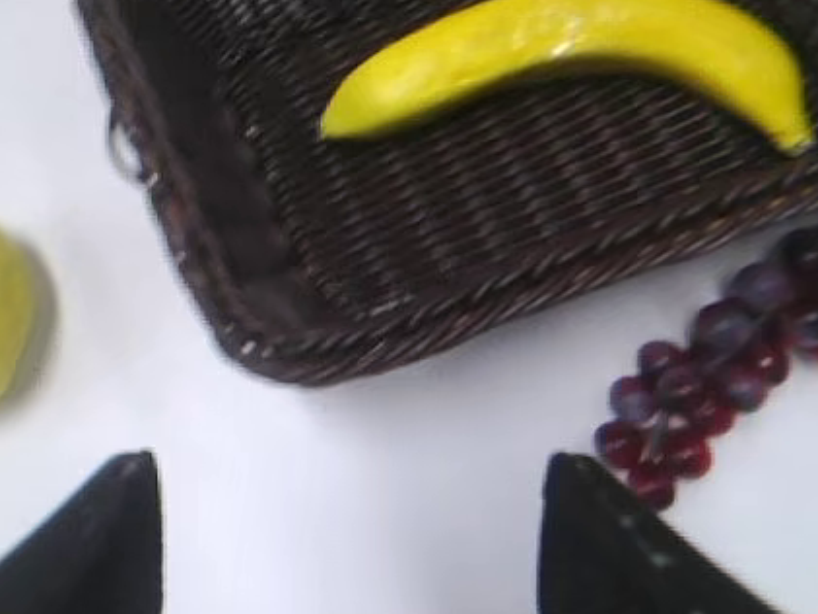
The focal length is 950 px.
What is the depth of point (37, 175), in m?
0.428
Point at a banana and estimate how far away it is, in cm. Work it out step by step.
Position in the image: (578, 43)
Edges: (374, 55), (801, 70)
Apparent size = √((801 − 374)² + (70 − 55)²) = 427 px
True size ≈ 16.8 cm
Distance = focal length × true size / apparent size = 950 × 16.8 / 427 = 37.4 cm
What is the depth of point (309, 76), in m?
0.424
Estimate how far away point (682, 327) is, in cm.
38.4
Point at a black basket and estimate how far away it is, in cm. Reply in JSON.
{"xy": [189, 222], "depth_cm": 32.9}
